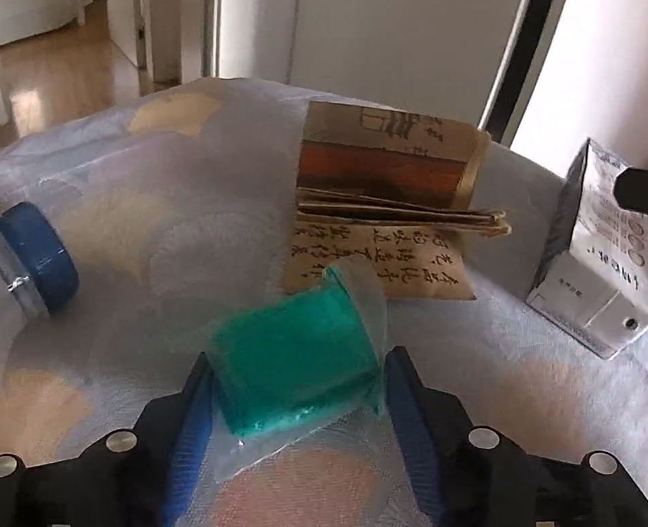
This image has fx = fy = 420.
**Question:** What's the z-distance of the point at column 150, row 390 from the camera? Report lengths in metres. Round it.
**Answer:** Roughly 0.12 metres.

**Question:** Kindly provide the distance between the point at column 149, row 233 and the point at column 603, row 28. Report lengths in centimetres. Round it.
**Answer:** About 72 centimetres apart.

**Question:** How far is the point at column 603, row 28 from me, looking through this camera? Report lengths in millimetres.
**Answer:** The camera is 480 millimetres from the point at column 603, row 28.

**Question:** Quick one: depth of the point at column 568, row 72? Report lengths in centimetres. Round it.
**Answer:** Depth: 50 centimetres.

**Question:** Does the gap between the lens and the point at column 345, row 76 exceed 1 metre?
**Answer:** Nope

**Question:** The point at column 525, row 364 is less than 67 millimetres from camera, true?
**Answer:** Nope

